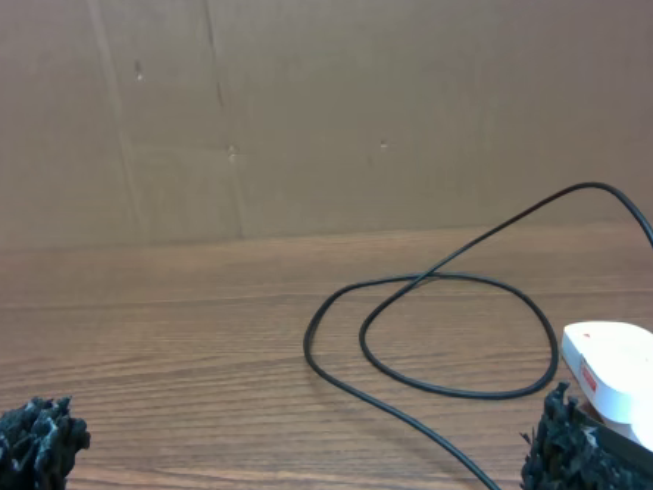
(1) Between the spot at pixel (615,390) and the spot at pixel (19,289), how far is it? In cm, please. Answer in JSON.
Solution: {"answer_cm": 62.1}
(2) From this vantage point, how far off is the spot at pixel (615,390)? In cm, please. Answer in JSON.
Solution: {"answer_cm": 28.6}
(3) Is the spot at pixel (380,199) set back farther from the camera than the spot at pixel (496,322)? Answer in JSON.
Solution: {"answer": true}
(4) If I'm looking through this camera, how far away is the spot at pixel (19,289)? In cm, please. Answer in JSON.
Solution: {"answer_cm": 57.1}
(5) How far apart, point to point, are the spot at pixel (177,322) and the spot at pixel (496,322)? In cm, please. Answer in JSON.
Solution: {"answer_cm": 30.5}
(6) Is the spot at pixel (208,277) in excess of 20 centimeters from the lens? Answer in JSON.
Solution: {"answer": true}
